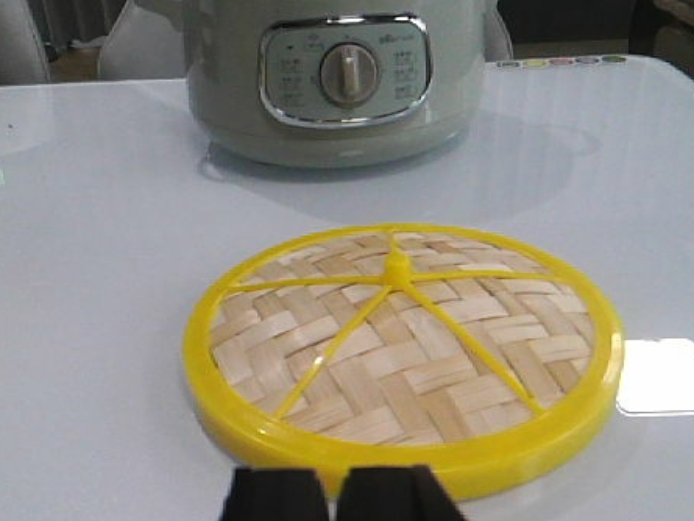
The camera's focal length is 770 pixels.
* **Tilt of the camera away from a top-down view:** 60°
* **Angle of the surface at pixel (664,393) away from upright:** 89°
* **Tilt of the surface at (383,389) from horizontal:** 15°
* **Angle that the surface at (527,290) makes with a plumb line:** 75°
